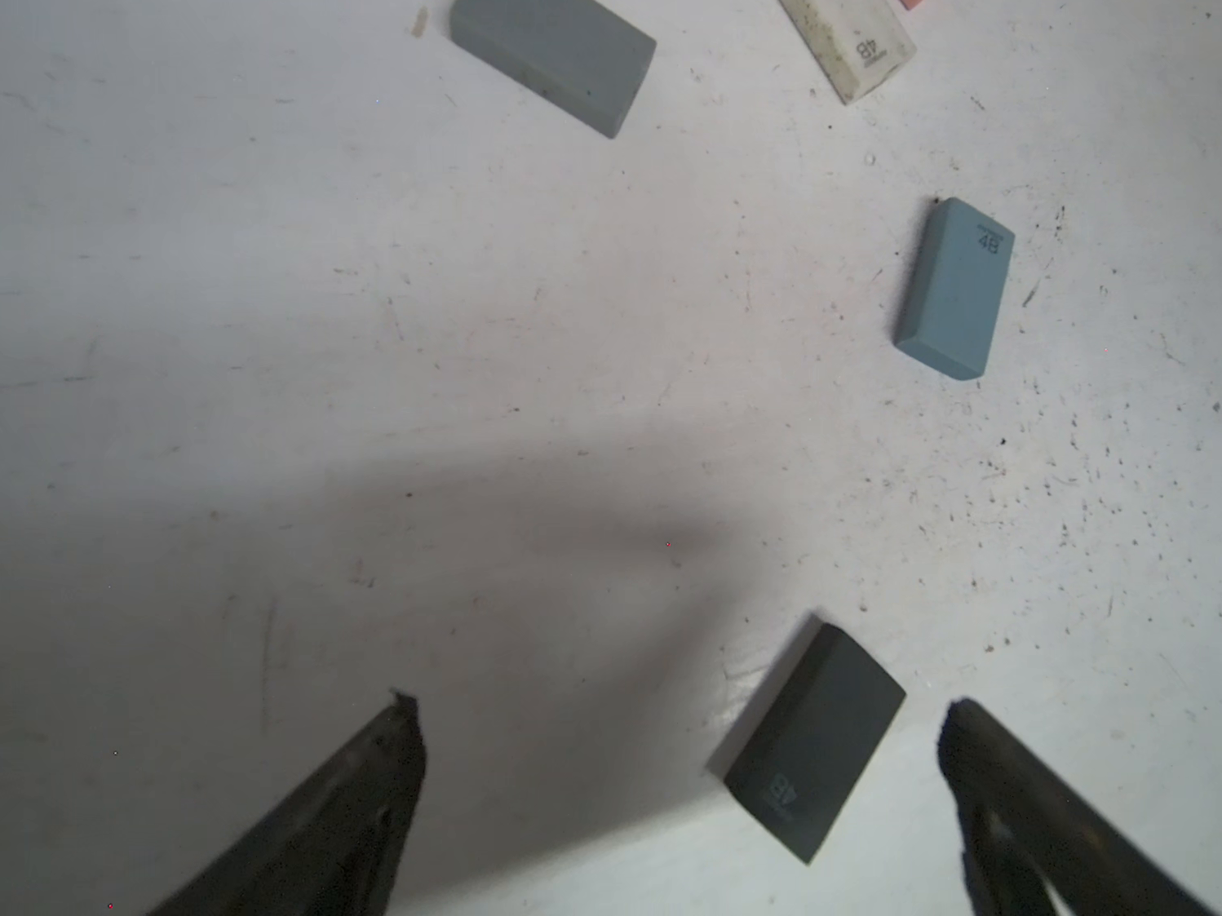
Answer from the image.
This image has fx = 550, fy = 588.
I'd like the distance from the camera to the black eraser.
129 millimeters or so.

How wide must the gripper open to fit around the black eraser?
Close to 26 millimeters.

